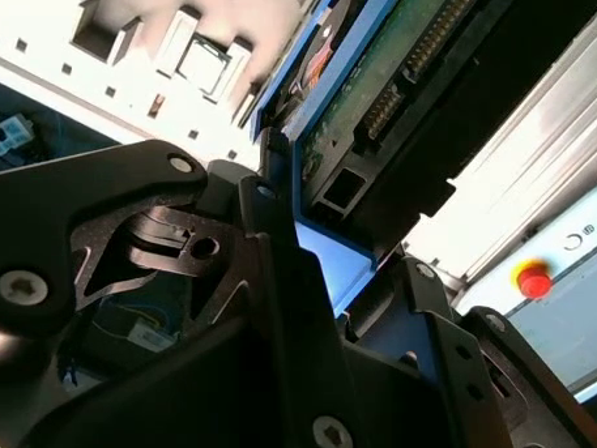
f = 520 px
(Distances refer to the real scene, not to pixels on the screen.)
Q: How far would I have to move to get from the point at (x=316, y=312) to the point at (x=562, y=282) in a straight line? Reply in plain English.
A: It comes to 506 mm.
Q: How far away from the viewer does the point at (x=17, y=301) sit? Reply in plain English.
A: The depth is 65 mm.
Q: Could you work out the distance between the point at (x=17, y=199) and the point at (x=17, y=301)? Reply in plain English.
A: approx 20 mm
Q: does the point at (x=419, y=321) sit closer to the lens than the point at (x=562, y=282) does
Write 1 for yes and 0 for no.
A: 1
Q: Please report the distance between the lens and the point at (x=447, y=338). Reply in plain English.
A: 102 mm.
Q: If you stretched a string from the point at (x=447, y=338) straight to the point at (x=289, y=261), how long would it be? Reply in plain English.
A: Roughly 35 mm.
